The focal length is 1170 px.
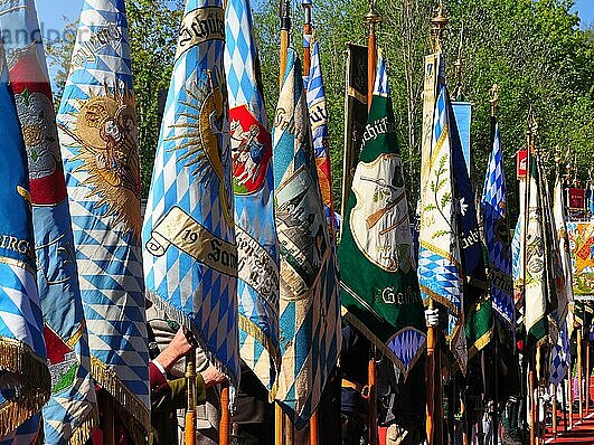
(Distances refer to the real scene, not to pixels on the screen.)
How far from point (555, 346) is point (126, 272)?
10242 mm

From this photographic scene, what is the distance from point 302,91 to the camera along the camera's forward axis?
6.51 meters

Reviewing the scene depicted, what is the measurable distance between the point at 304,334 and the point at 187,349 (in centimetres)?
137

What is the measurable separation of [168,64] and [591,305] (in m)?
8.97

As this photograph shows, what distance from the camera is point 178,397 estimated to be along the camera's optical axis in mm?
5424

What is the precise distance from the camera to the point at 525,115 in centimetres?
3508

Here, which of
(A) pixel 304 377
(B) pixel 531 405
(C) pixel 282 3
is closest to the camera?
(A) pixel 304 377

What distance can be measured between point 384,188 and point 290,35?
1157 mm

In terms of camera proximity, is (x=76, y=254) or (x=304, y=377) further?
(x=304, y=377)

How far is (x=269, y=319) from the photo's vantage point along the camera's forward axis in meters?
5.70

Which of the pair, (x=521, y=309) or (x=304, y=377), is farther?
(x=521, y=309)

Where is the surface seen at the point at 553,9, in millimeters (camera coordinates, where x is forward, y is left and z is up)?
(52704, -11504, 9571)

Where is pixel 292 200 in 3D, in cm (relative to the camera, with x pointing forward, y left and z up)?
(632, 2, 12)

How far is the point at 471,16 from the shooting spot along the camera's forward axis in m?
36.9

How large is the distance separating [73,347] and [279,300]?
1976 millimetres

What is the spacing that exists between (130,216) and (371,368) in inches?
130

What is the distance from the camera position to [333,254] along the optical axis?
6690mm

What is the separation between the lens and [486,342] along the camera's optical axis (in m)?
10.0

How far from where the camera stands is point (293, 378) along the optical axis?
20.1 feet

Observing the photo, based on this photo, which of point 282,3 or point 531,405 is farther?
point 531,405

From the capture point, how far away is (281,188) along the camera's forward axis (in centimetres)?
636

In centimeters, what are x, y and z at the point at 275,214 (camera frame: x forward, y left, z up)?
(630, 11, 5)

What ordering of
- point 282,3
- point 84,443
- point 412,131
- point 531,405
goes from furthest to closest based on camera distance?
point 412,131 > point 531,405 > point 282,3 > point 84,443
